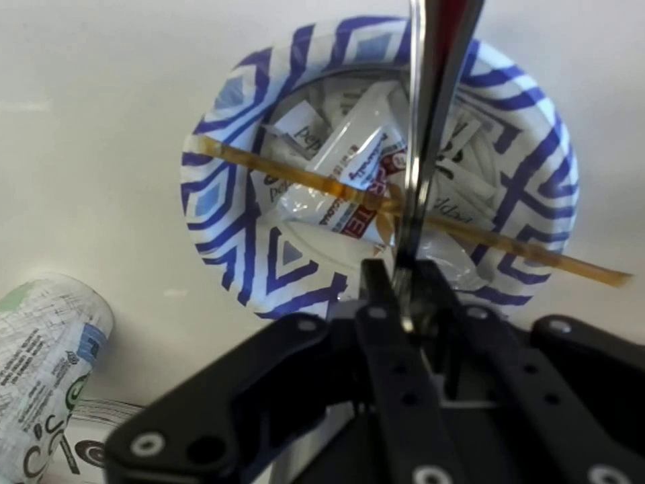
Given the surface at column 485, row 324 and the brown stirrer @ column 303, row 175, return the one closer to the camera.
The surface at column 485, row 324 is in front.
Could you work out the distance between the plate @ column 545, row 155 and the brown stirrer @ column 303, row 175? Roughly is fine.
Best guess: 8 cm.
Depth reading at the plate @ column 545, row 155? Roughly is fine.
I'd estimate 17 cm.
